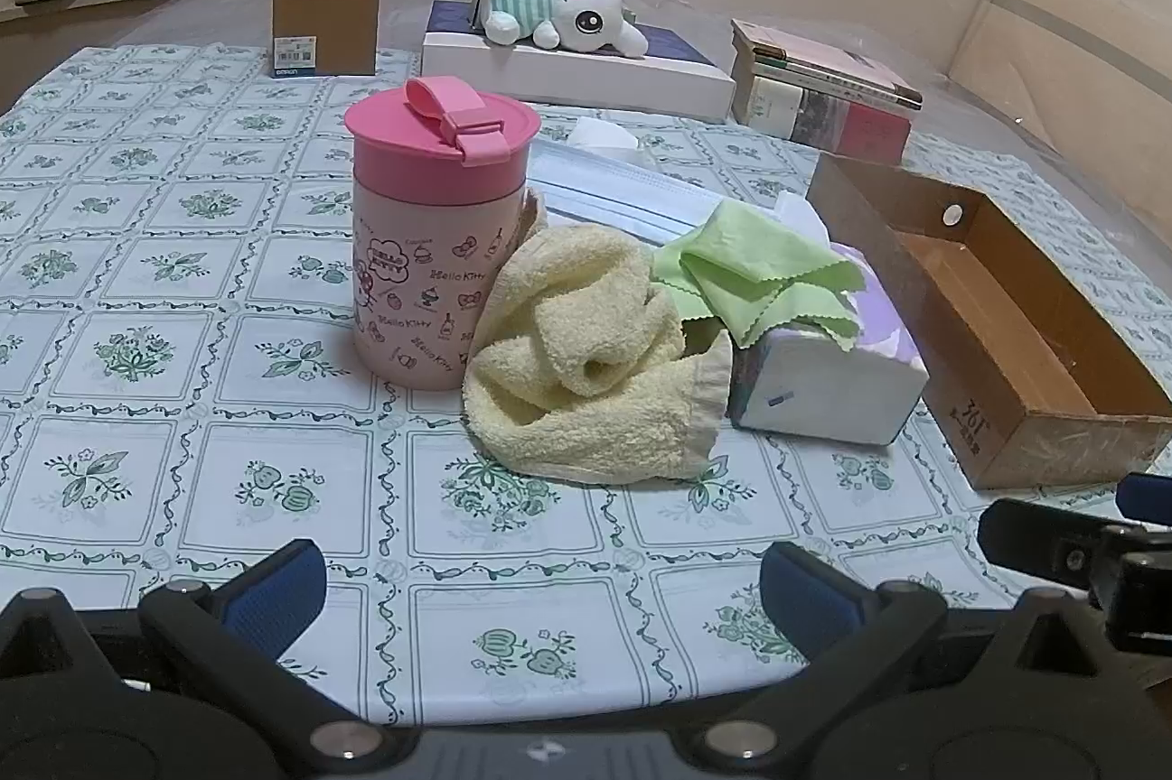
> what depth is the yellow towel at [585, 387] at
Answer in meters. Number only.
0.304
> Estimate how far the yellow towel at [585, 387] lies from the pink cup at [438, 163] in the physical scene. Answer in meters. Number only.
0.118
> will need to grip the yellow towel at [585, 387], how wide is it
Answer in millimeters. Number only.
124
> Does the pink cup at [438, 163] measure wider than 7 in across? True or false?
False
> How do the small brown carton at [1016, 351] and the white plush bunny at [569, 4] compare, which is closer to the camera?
small brown carton
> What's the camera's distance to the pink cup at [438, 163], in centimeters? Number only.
26.9
